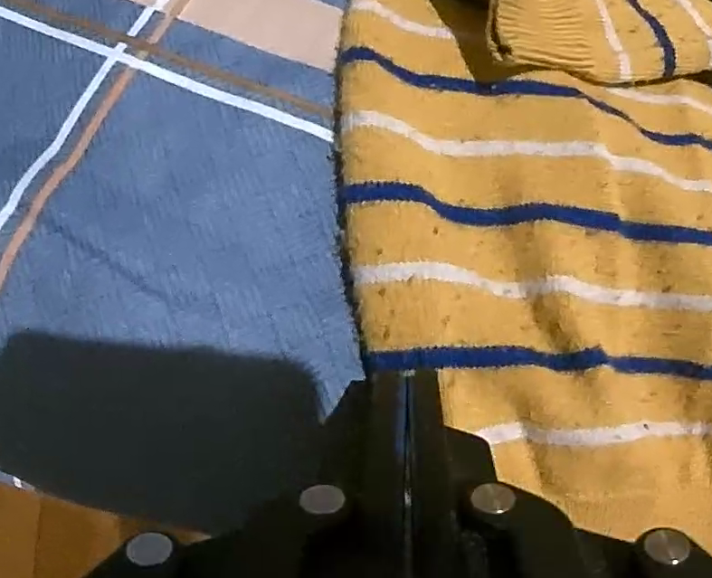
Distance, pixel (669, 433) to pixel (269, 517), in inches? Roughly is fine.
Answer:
5 inches.
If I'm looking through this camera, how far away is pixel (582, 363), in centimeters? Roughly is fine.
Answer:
14 centimeters.
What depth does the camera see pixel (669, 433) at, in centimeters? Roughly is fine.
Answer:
14 centimeters.
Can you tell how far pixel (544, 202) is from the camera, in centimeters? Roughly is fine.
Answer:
15 centimeters.
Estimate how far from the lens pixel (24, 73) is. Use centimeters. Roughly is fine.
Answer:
14 centimeters.
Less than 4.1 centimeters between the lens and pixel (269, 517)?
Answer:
Nope.
